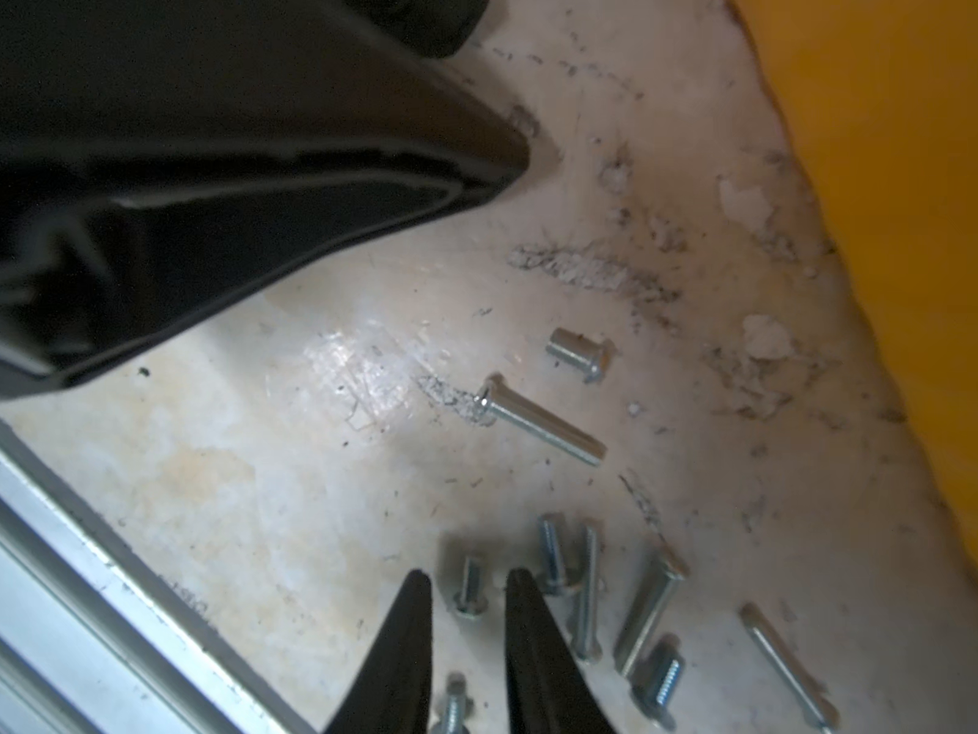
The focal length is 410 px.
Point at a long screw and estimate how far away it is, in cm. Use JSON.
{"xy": [587, 651], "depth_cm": 10.5}
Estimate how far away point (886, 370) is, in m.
0.094
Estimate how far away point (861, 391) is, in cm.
9.5
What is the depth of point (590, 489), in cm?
10.1
